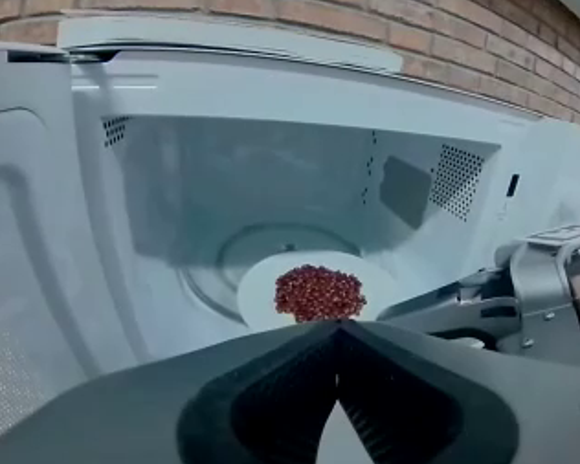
The scene depth at the spot at pixel (178, 292) is 0.269m.
Comparing the spot at pixel (463, 316) and the spot at pixel (553, 189), the more distant object is the spot at pixel (553, 189).
The 3D distance between the spot at pixel (186, 232) and the spot at pixel (217, 54) comes to 0.278m.
The depth of the spot at pixel (461, 121) minus the depth of the spot at pixel (217, 54) comes out to 0.043m.
The scene depth at the spot at pixel (186, 232) is 0.361m.
The z-distance from the camera to the spot at pixel (211, 138) is 0.385m.
The actual distance between the spot at pixel (461, 121) and the spot at pixel (463, 316) is close to 0.131m.
The segment joining the spot at pixel (178, 292) and the spot at pixel (211, 138) has a length of 0.225m.
